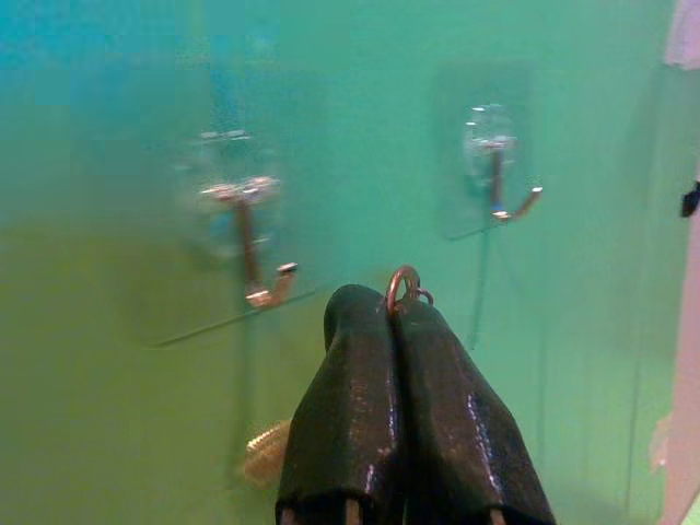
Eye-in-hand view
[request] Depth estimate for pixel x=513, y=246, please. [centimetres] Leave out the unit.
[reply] 19
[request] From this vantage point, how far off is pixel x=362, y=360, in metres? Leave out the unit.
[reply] 0.07
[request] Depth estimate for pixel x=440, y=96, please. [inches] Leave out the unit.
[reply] 6
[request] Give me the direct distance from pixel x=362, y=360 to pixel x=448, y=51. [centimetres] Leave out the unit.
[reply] 12
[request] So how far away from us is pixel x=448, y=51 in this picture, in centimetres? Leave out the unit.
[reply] 15
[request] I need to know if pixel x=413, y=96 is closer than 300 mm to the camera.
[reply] yes
